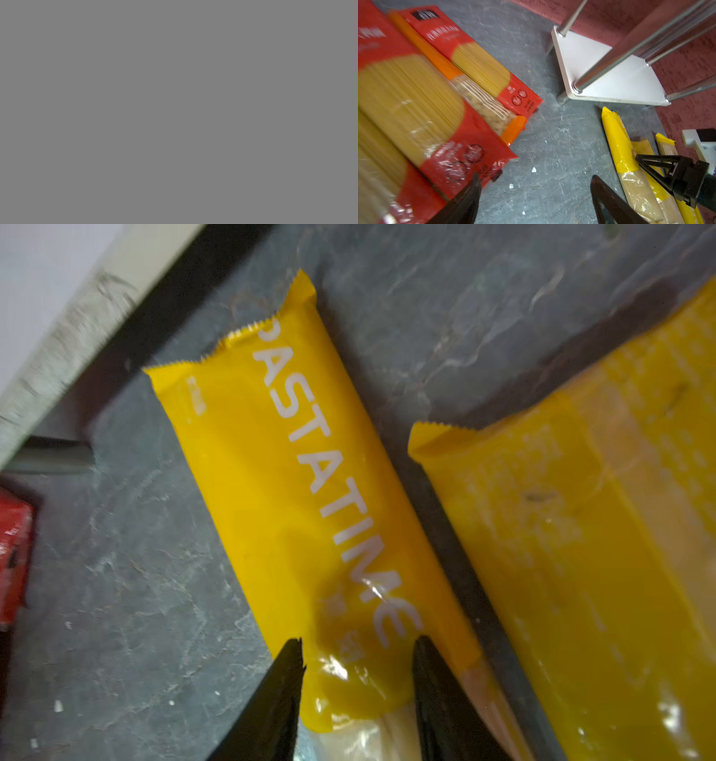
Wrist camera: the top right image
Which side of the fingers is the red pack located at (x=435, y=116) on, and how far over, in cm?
left 11.7 centimeters
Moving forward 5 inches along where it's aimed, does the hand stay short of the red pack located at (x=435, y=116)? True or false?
false
